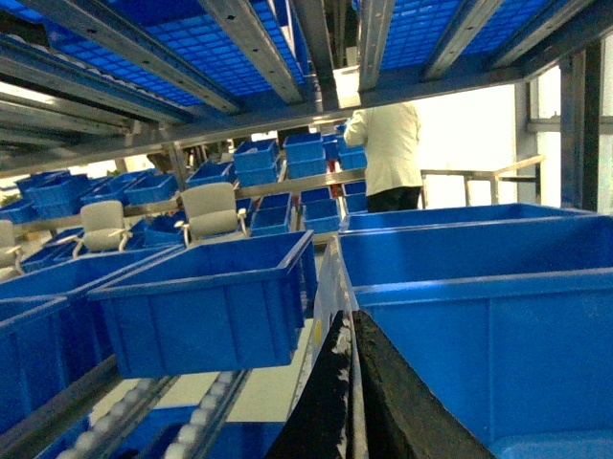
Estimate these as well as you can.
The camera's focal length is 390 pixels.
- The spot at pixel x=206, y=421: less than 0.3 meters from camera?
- no
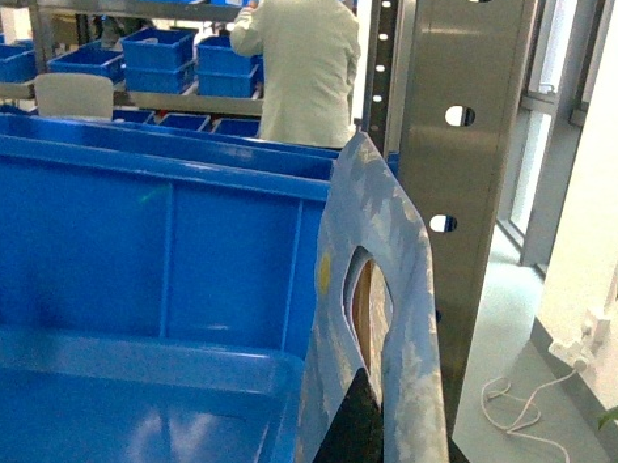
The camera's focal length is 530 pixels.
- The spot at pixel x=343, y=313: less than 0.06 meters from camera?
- no
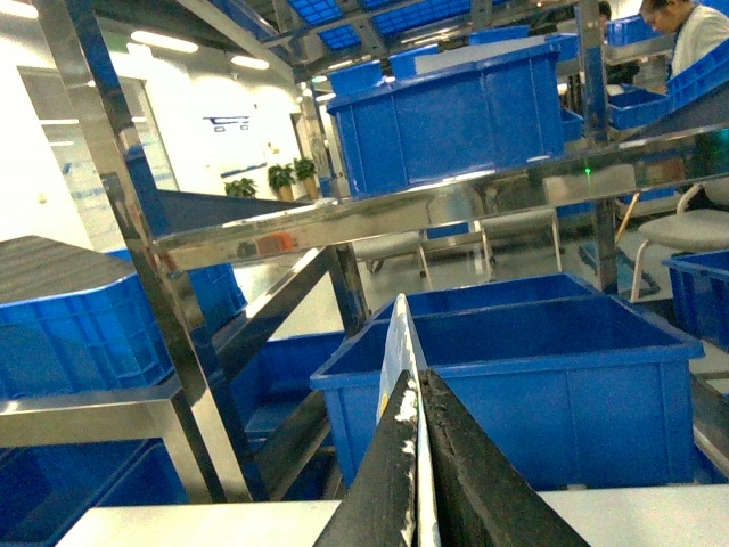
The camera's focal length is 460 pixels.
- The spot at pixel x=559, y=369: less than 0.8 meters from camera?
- yes
